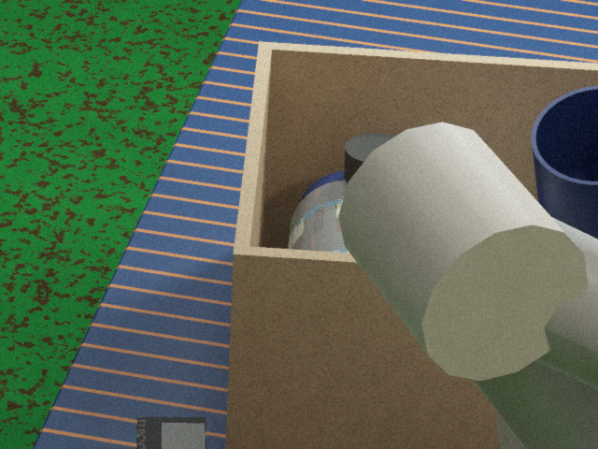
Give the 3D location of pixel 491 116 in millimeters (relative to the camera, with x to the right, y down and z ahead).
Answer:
(134, -75, 1823)

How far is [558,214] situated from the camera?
1.70 meters

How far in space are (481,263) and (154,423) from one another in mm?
433

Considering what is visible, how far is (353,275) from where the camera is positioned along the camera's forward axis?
159.8 cm

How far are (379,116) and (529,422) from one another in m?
0.47

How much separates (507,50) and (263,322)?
23.75 inches

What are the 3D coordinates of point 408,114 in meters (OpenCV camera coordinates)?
(0.077, -0.077, 1.826)

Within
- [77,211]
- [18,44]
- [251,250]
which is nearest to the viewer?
[251,250]

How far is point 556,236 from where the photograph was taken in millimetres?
1301

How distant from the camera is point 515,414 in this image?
140.2 cm

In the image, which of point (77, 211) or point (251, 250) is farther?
point (77, 211)

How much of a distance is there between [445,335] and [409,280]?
0.108 feet

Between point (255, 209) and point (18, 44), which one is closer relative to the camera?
point (255, 209)

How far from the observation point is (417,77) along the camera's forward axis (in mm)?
1808

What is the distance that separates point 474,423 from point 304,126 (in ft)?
0.93

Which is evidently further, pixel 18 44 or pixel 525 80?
pixel 18 44

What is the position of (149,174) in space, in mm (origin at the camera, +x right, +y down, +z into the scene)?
(-186, -62, 3260)

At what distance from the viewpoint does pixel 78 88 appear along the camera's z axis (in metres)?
3.42

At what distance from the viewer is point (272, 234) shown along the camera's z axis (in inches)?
74.31

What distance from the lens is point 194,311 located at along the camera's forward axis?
6.008 feet

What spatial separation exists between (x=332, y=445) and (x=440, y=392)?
8.2 cm

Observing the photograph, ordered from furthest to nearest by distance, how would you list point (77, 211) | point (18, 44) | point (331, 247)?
1. point (18, 44)
2. point (77, 211)
3. point (331, 247)

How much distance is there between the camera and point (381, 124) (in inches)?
72.10
